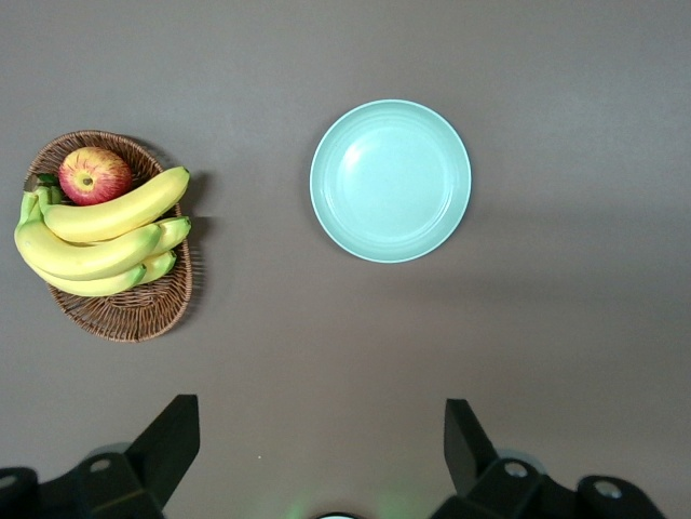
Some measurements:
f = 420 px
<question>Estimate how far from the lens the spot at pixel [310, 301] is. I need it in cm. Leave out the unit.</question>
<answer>58.3</answer>
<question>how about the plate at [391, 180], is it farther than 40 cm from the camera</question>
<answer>Yes.</answer>
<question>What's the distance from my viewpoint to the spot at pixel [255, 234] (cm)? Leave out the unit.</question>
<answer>56.4</answer>
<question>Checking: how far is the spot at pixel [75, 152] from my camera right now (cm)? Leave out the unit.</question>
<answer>47.9</answer>
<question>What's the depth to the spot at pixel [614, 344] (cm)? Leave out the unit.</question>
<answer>58.1</answer>
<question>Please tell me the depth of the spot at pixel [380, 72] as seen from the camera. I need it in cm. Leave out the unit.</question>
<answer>50.9</answer>
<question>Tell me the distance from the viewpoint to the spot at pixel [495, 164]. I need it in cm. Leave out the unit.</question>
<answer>53.0</answer>
